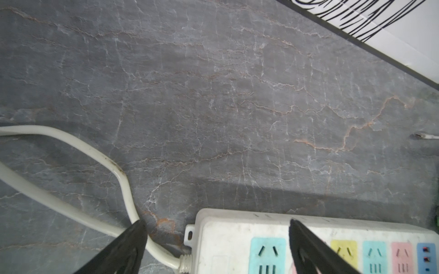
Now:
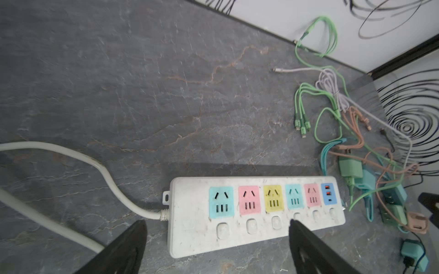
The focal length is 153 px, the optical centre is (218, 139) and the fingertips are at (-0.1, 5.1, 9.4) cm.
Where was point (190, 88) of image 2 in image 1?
[318, 157]
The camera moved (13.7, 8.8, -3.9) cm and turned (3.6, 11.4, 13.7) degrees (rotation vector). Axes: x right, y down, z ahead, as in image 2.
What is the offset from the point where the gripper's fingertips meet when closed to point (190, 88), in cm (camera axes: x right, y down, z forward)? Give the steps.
In image 1: (318, 157)
Lens distortion: small
Corrected for the turn = (318, 157) rotated by (-3.6, -11.4, -13.7) degrees = (282, 146)
Shift in x = 282 - 190 = 92 px
Pixels from centre = 282 - 218 = 64 px
Depth = (focal length * move right - pixels from centre * move ahead) / shift = (153 * 13.7 - 64 * (-3.9)) / 92 = (2096.1 - (-249.6)) / 92 = 2345.7 / 92 = 25.5 cm
Right of the camera ~ -4.7 cm
Down from the camera ~ -7.9 cm
From the fingertips = (right, down, depth) - fingertips = (-4.7, -7.9, 25.5) - (-0.1, 5.1, 9.4) = (-4.6, -13.0, 16.1) cm
Between the fingers? no
